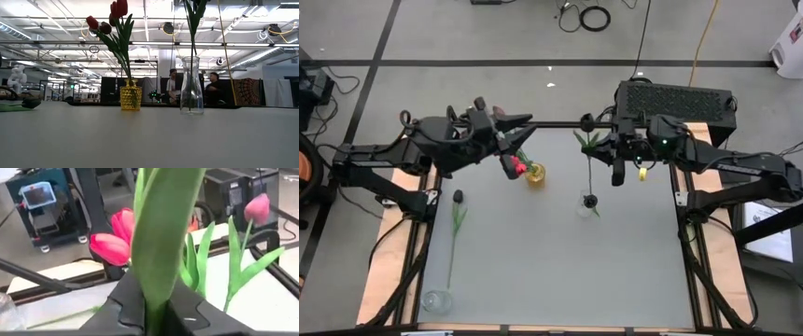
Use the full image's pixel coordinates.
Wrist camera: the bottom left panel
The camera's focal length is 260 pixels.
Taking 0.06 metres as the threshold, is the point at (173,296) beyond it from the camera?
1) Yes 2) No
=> 1) Yes
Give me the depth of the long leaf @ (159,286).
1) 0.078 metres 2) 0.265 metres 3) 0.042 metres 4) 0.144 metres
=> 1) 0.078 metres
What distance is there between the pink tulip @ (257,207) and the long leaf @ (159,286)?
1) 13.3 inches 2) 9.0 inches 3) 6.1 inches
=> 1) 13.3 inches
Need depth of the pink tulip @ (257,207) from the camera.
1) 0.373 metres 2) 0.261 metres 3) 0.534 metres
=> 1) 0.373 metres
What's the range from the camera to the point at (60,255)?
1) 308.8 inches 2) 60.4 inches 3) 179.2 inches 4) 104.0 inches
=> 4) 104.0 inches
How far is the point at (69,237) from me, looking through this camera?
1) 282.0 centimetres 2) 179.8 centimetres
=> 1) 282.0 centimetres
